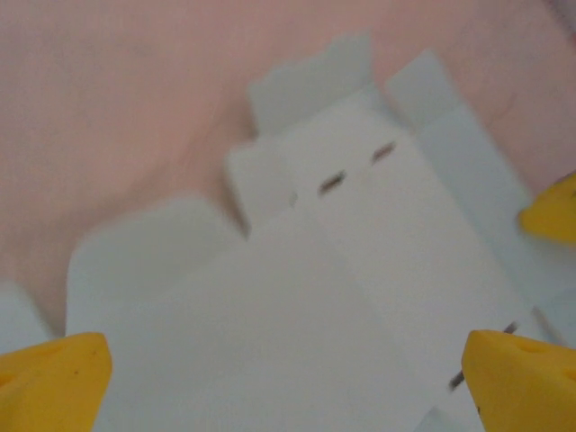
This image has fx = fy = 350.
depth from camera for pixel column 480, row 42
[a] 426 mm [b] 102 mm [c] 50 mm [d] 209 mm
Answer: a
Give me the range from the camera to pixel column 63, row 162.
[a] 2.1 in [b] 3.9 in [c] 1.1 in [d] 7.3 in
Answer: d
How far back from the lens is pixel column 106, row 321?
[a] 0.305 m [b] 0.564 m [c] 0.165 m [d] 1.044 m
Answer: c
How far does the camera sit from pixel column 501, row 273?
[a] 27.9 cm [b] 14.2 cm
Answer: a
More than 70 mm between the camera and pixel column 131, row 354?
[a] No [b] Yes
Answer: b
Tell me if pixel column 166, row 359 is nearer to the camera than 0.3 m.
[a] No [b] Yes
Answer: b
